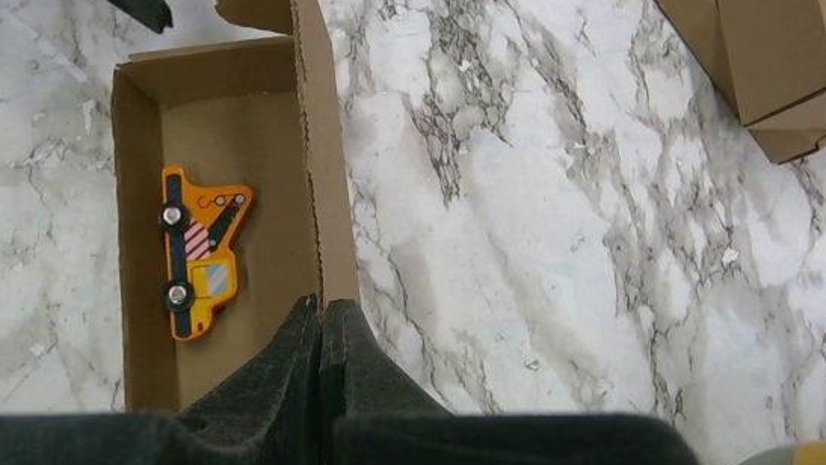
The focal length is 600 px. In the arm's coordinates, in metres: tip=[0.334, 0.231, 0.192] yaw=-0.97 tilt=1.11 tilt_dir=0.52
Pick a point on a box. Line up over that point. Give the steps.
Box: pixel (245, 112)
Where the gripper would land: (284, 341)
Gap right in the picture ≈ -0.024 m
Gap up in the picture ≈ 0.123 m
Picture right, in the arm's axes = (cos(yaw), sin(yaw)) = (cos(-0.97), sin(-0.97)) = (0.565, -0.825)
Picture up, in the arm's axes = (-sin(yaw), cos(yaw)) = (0.825, 0.565)
Move = gap right × picture right + gap up × picture up = -0.024 × (0.565, -0.825) + 0.123 × (0.825, 0.565) = (0.088, 0.089) m
New position = tip + move = (0.334, 0.231) + (0.088, 0.089) = (0.422, 0.320) m
Length of the move = √(0.088² + 0.089²) = 0.125 m
Lined up before the move (within 0.02 m)? 0.125 ≥ 0.02, so no
